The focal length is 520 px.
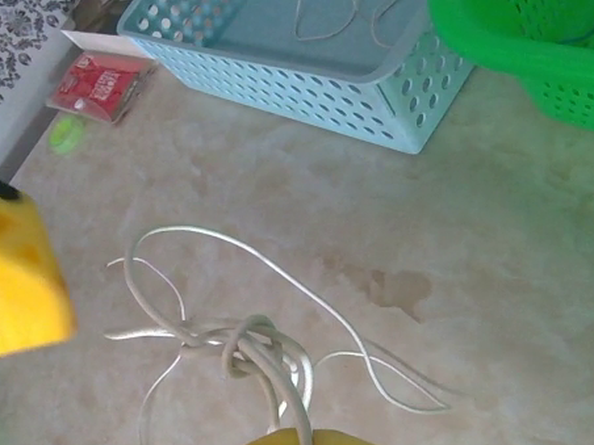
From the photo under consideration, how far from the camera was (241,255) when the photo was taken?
37.4 cm

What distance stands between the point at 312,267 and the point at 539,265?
0.137 metres

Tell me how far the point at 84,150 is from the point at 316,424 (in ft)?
1.346

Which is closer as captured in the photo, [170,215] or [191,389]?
[191,389]

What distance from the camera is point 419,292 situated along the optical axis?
291mm

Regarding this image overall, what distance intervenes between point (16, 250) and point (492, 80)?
0.303 meters

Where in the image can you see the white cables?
(255, 343)

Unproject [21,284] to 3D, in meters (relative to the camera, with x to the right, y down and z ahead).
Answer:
(-0.062, 0.014, 0.115)

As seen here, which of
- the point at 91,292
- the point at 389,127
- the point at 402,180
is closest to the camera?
the point at 389,127

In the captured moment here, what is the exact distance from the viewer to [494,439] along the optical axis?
23.7 cm

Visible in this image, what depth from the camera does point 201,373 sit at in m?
0.343

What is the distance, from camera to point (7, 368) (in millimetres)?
455

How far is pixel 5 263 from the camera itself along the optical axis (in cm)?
11.4

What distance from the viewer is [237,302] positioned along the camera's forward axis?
0.356m

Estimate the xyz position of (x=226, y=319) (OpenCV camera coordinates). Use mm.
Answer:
(-48, 67, 353)

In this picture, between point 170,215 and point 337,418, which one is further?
point 170,215

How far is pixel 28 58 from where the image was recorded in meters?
0.657

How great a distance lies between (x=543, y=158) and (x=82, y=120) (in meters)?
0.488
